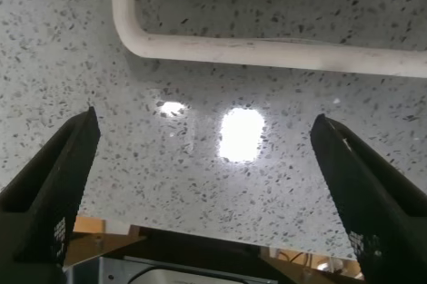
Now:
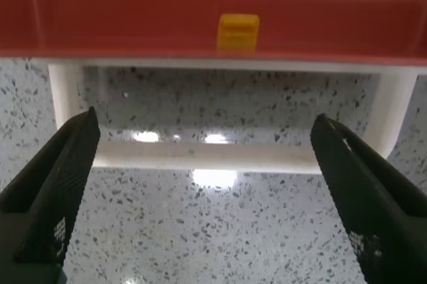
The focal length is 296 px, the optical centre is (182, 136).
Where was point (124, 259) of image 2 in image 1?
[164, 177]
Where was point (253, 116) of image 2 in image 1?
[313, 23]
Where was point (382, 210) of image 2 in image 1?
on the gripper
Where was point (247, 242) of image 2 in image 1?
[291, 167]
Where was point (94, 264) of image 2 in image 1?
[133, 181]
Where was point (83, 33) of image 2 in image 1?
out of view
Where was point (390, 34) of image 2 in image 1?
out of view
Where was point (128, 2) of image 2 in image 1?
out of view
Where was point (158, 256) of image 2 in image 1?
[198, 176]
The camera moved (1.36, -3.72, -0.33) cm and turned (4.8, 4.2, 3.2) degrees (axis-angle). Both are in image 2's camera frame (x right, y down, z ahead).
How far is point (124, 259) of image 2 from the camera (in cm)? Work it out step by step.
Same point in image 1: (164, 177)
Lens distortion: small
With the camera's turn undone = (164, 177) rotated by (-4.8, -4.2, -3.2) degrees = (145, 205)
Shift in y = 205 - 259 = -54 px
Pixels from centre = 205 - 136 = 69 px
Depth = (focal length · move down - pixels from centre · move ahead) / shift = (296 · (-3.72) - 69 · (-0.33)) / (-54) = (-1101.12 - (-22.77)) / (-54) = -1078.35 / (-54) = 20.0 cm
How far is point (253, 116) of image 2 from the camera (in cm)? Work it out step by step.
Same point in image 1: (313, 23)
Lens distortion: small
With the camera's turn undone = (313, 23) rotated by (-4.8, -4.2, -3.2) degrees = (279, 47)
Shift in y = 47 - 116 = -69 px
Pixels from centre = 47 - 136 = -89 px
Depth = (focal length · move down - pixels from centre · move ahead) / shift = (296 · (-3.72) - (-89) · (-0.33)) / (-69) = (-1101.12 - 29.37) / (-69) = -1130.49 / (-69) = 16.4 cm
